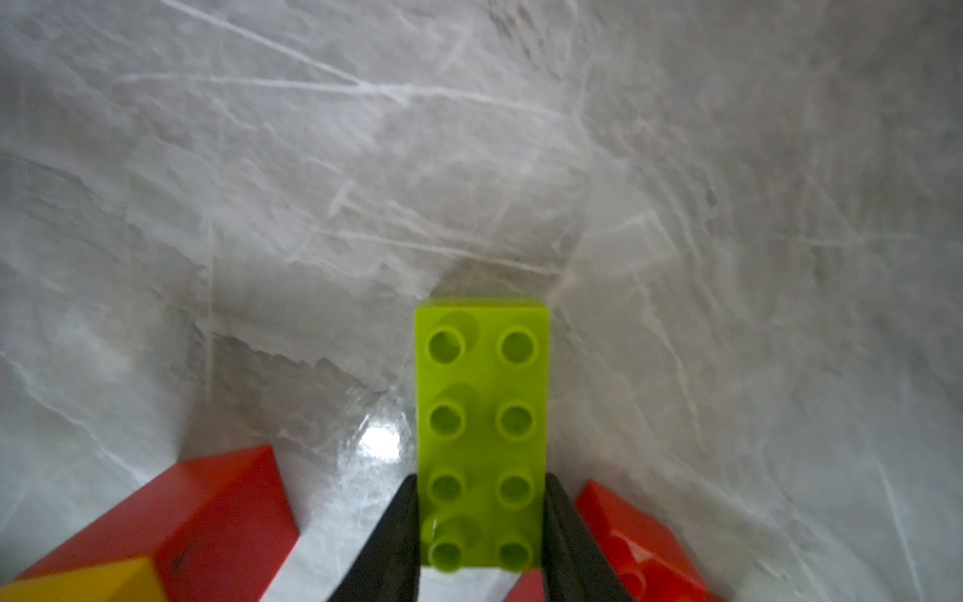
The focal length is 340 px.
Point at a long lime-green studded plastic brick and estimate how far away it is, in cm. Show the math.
Pixel: (479, 339)
Opposite edges: (418, 434), (545, 434)
Span in pixels = 545 - 418 = 127 px
Physical span ≈ 3.0 cm
Depth = focal length · physical span / span in pixels = 340 · 3.0 / 127 = 8.0 cm
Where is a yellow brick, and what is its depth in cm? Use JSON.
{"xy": [118, 582], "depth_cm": 6.3}
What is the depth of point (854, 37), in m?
0.087
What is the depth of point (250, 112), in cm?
9.1
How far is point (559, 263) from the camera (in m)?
0.096
